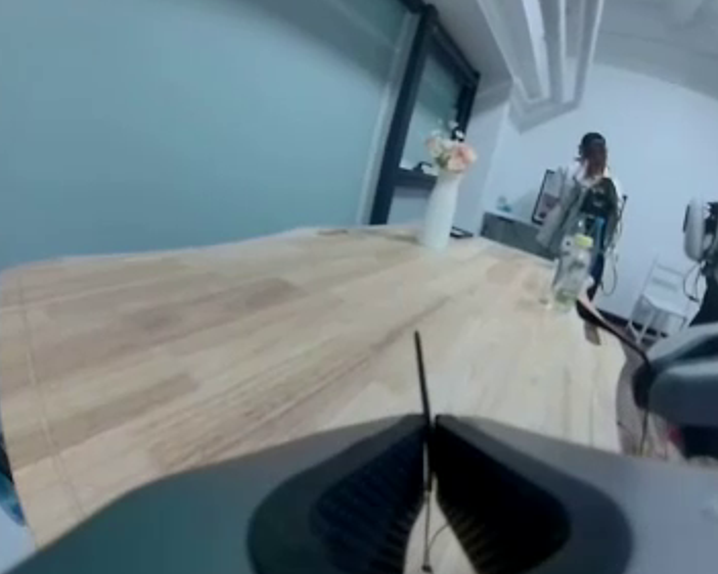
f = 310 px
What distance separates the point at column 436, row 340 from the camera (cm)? 33.7cm.
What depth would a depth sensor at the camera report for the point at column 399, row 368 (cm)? 27.4cm.
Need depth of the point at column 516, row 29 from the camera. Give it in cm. 123.5cm.
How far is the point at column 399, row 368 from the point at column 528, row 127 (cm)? 316.7cm.
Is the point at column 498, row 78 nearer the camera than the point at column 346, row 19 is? No.
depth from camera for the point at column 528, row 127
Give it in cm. 248.2cm.
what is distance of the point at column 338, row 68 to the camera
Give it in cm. 97.0cm.
